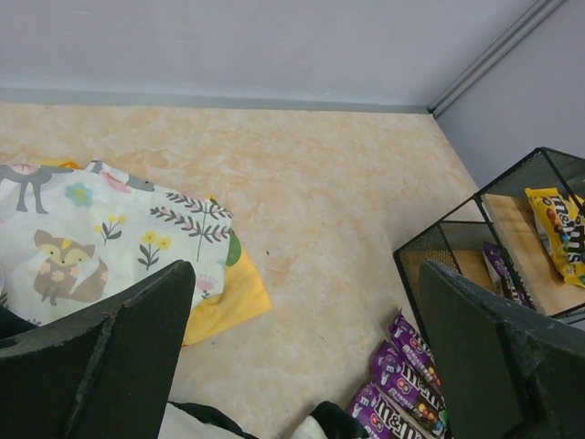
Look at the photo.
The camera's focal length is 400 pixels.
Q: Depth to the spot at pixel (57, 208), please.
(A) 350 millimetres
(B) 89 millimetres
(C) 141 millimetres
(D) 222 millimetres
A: (A)
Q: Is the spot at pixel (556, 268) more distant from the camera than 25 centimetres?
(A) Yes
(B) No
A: (A)
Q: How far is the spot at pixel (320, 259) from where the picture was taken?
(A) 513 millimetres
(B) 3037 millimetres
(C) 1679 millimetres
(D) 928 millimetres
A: (A)
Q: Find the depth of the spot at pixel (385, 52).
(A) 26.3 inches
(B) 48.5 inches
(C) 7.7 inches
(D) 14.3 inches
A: (A)
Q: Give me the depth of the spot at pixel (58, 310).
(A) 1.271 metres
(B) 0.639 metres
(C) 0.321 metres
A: (C)
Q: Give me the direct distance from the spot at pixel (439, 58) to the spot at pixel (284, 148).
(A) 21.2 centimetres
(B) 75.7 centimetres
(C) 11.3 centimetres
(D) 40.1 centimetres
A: (D)
